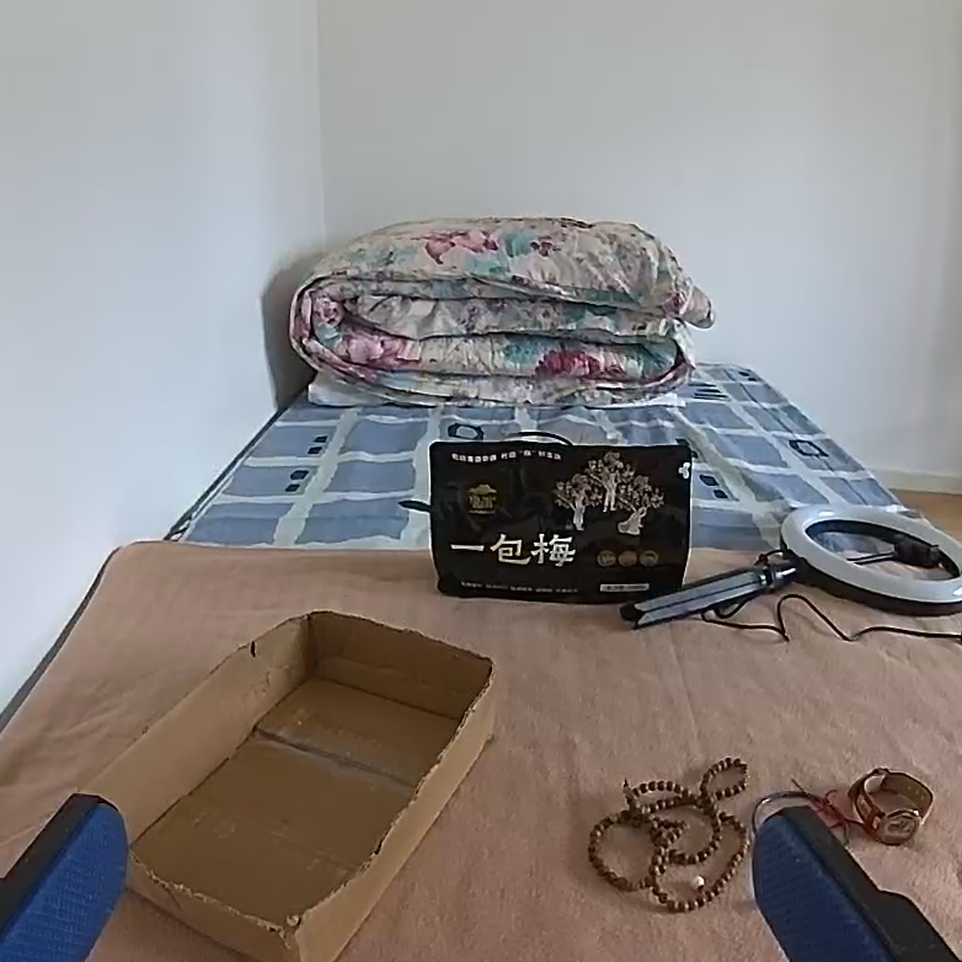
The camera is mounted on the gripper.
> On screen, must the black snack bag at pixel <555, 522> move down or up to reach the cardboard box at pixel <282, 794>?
Down.
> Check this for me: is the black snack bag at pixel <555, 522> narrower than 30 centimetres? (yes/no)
Yes.
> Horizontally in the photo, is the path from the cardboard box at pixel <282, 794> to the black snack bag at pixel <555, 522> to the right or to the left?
Right.
